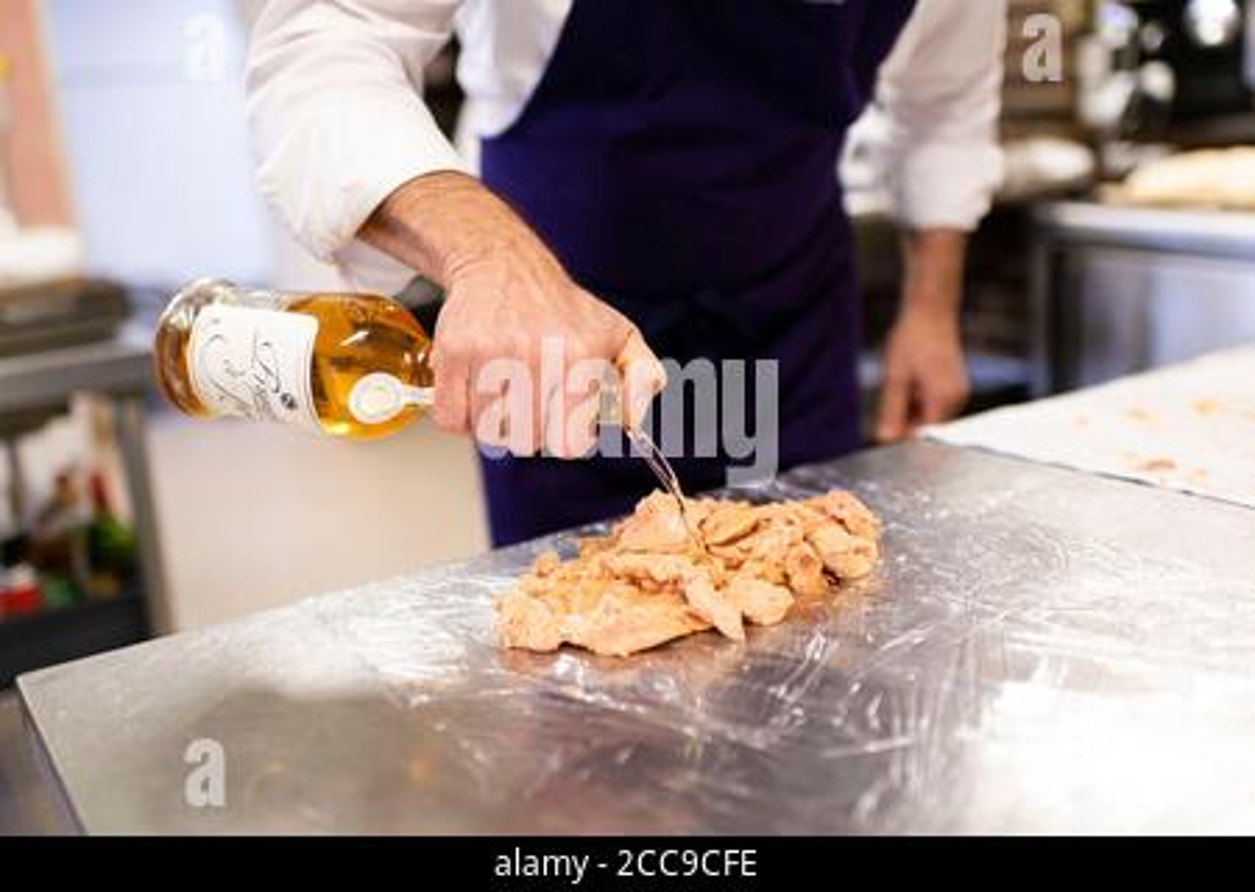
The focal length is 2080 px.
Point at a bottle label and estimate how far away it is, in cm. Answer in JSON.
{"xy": [255, 363], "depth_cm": 120.0}
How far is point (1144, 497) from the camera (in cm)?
132.9
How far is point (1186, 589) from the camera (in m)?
1.174
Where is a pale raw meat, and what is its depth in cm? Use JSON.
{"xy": [690, 575], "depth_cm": 116.3}
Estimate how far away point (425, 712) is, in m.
1.074
